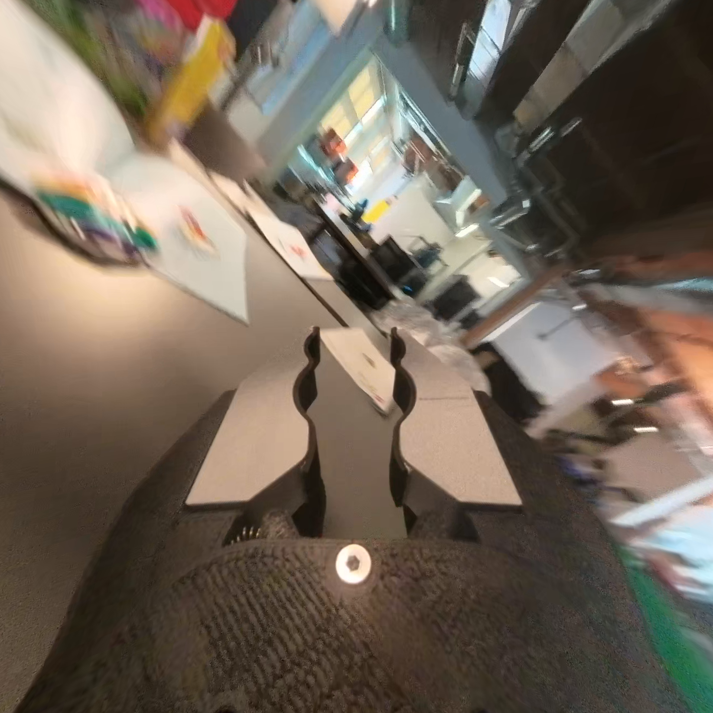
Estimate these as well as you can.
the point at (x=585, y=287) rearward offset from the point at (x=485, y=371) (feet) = 8.2
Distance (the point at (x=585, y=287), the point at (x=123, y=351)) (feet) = 18.6
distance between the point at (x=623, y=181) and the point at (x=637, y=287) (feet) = 3.8
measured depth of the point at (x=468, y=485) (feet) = 0.2
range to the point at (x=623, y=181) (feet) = 10.7
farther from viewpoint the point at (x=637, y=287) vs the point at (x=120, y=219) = point at (x=637, y=287)
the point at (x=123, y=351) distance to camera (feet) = 0.5
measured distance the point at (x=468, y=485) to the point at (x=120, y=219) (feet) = 0.8
